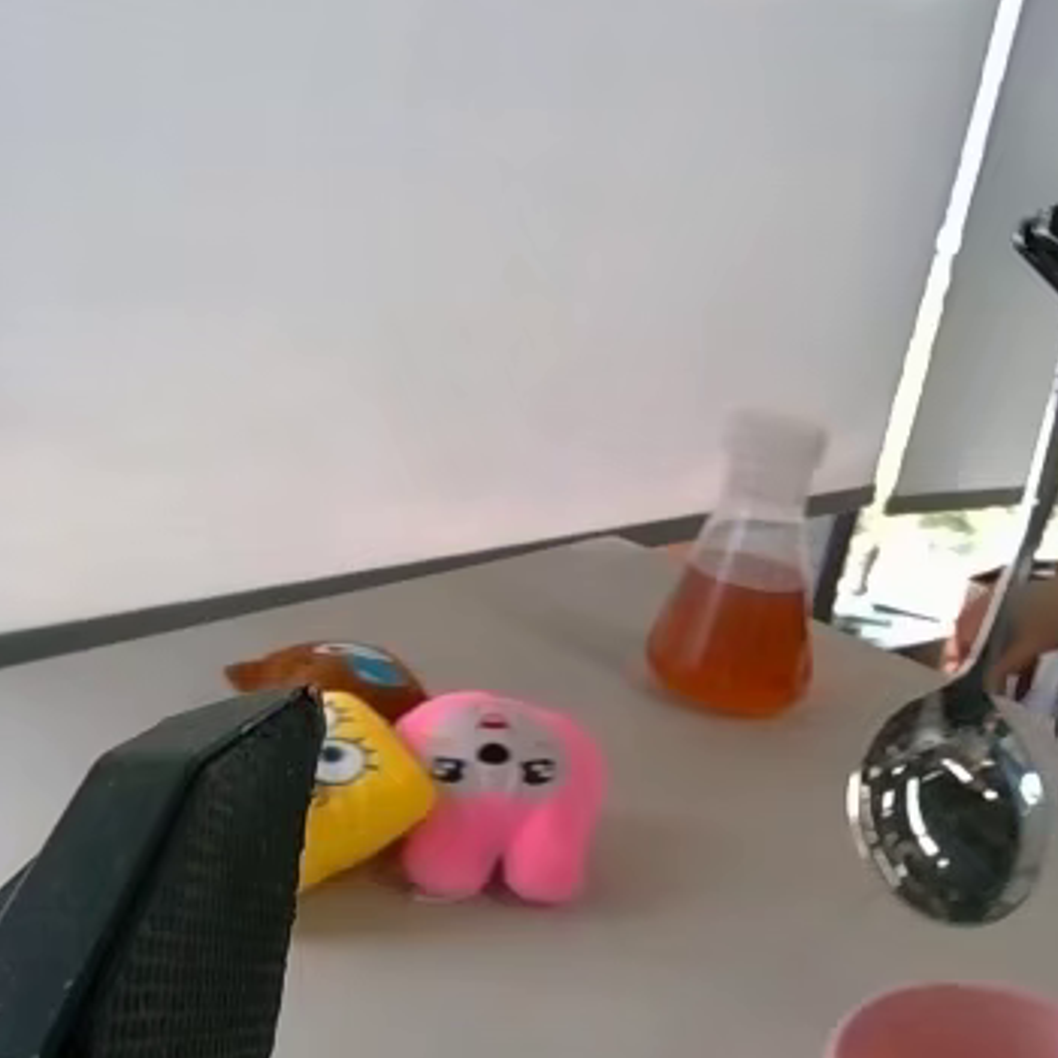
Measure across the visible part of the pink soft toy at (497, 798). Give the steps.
Real span ~ 6.7 cm
Endpoints: (439, 798), (600, 798)
Apparent span = 600 - 439 = 161 px
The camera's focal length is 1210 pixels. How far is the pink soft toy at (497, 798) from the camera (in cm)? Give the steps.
Distance from the camera = focal length * real span / apparent span = 1210 * 6.7 / 161 = 50.4 cm
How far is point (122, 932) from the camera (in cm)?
6.5
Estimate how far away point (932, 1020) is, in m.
0.39
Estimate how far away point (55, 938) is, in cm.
6.4
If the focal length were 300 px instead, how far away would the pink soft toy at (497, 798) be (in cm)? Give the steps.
Distance from the camera = focal length * real span / apparent span = 300 * 6.7 / 161 = 12.5 cm
